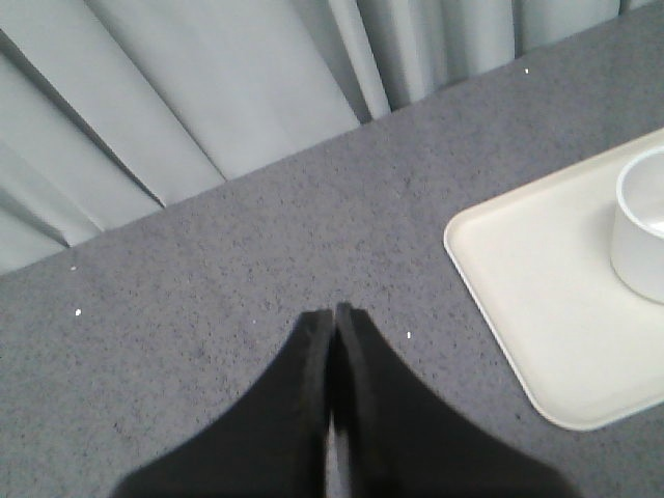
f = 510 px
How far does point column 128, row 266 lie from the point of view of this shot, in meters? 0.620 m, roughly.
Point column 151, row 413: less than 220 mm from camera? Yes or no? no
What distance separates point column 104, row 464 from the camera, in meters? 0.463 m, roughly.
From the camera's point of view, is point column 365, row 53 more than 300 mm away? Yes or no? yes
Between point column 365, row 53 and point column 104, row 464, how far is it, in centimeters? Close to 50.0 cm.
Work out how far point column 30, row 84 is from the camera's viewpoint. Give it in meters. Roughly 0.523 m from the viewpoint.
